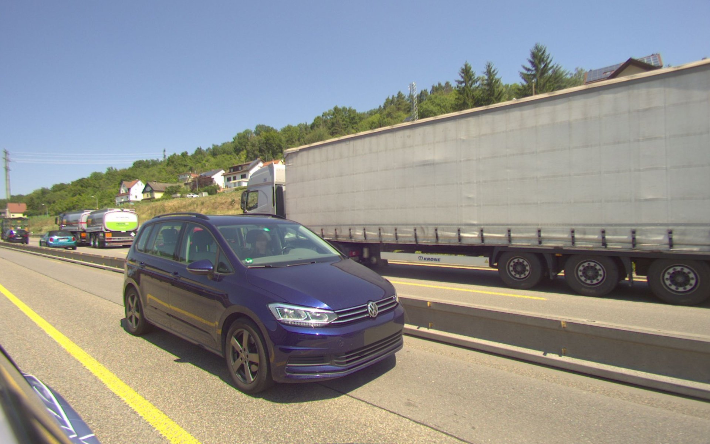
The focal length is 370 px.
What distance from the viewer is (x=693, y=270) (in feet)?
20.5

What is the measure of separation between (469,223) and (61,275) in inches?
503

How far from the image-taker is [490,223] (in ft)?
27.0

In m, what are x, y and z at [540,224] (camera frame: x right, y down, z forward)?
(3.92, 0.07, 7.59)

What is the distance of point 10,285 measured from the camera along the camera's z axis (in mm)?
10006

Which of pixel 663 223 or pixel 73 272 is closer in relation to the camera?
pixel 663 223

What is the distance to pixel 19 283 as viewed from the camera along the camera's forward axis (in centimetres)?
1045

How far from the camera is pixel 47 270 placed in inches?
541

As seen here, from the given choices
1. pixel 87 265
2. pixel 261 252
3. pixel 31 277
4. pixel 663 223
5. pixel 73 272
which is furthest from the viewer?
pixel 87 265

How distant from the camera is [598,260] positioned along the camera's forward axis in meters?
7.12

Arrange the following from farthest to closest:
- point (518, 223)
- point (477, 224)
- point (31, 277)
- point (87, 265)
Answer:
point (87, 265), point (31, 277), point (477, 224), point (518, 223)

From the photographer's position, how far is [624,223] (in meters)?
6.68

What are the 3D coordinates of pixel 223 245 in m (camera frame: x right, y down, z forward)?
(-1.96, 0.37, 5.76)

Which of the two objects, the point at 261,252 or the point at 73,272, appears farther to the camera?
the point at 73,272

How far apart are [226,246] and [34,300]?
5.15 metres

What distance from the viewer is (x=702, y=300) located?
6.16m

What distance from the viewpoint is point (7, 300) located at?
7.79 metres

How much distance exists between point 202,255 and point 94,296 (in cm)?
548

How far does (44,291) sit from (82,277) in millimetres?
2810

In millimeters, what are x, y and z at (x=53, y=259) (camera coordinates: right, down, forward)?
(-15022, 1931, 18697)

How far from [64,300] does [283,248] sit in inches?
224

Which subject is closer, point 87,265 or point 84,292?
point 84,292

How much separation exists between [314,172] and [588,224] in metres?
7.72
